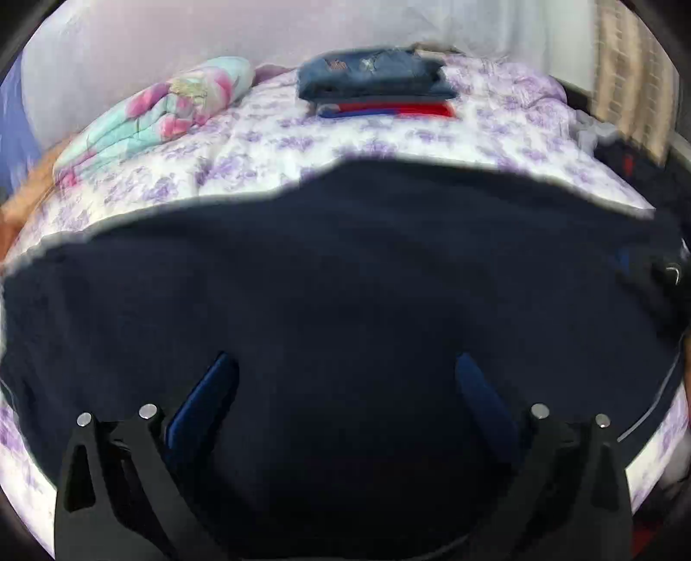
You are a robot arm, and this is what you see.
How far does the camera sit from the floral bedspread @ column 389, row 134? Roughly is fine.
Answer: The floral bedspread @ column 389, row 134 sits about 28 centimetres away.
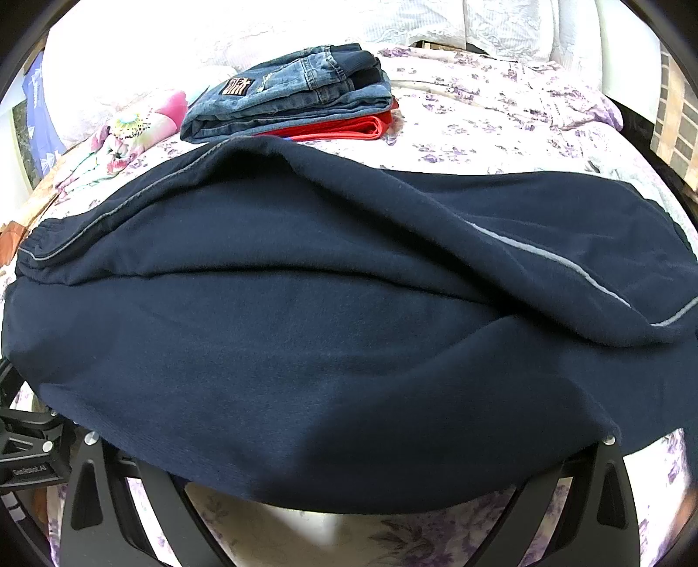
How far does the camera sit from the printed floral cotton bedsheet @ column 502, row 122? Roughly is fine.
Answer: The printed floral cotton bedsheet @ column 502, row 122 sits about 31 centimetres away.
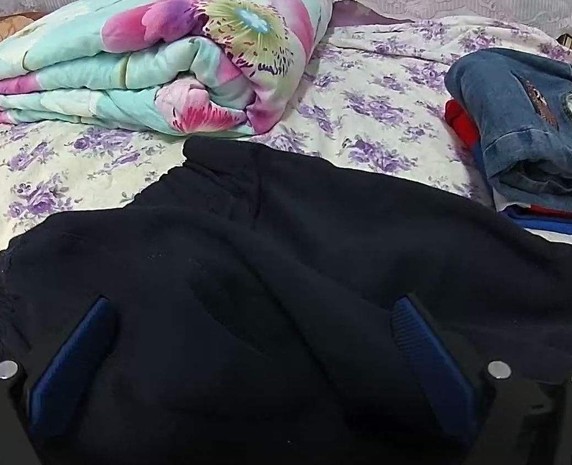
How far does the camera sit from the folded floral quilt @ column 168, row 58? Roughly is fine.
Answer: The folded floral quilt @ column 168, row 58 sits about 23 centimetres away.
